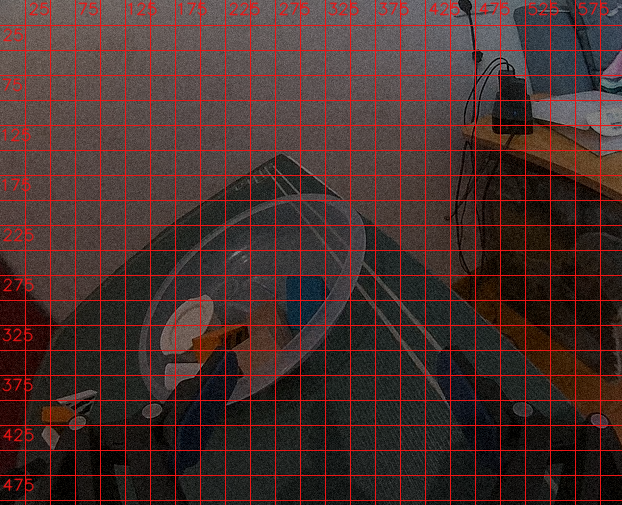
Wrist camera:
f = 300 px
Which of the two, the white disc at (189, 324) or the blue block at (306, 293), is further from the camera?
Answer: The white disc
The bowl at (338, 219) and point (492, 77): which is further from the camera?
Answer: Point (492, 77)
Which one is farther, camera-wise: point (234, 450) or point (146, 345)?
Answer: Point (146, 345)
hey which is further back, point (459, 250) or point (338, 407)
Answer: Point (459, 250)
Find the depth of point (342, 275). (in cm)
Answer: 17.3 centimeters
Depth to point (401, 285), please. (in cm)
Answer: 19.3 centimeters
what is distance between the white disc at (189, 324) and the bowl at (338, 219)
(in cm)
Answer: 15.8 centimeters
